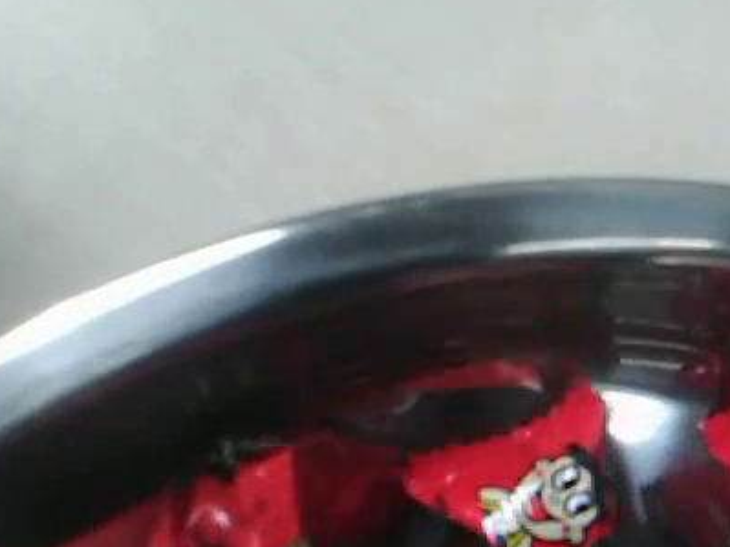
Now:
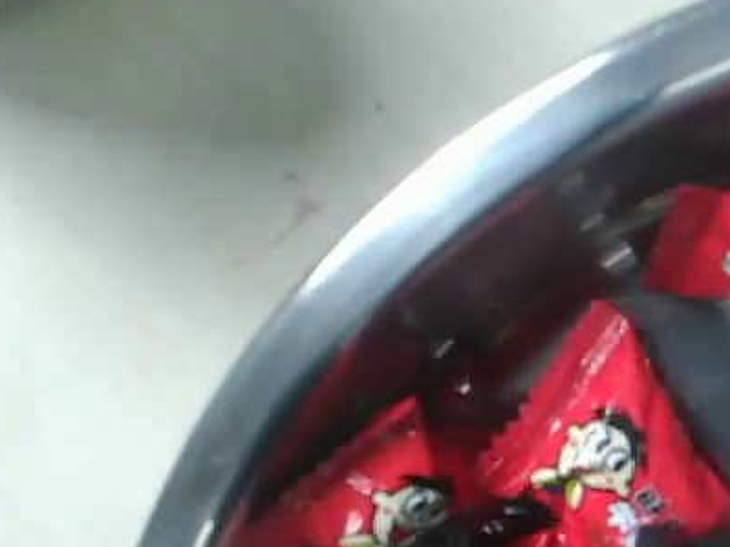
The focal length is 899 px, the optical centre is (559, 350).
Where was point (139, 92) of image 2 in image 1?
out of view
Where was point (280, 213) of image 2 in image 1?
out of view
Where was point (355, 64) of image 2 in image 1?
out of view
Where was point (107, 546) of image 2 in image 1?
out of view
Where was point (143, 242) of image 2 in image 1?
out of view
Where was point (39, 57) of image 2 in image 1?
out of view
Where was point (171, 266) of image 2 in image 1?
out of view
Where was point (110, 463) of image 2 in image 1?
out of view
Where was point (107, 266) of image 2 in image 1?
out of view
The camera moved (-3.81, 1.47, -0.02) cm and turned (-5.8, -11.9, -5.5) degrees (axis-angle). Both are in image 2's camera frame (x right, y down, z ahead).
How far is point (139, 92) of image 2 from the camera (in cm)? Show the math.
Same point in image 1: out of view, so can't triangulate
Depth by eye ≈ 13.1 cm
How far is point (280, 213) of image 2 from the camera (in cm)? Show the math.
Same point in image 1: out of view, so can't triangulate
Depth by eye ≈ 13.3 cm
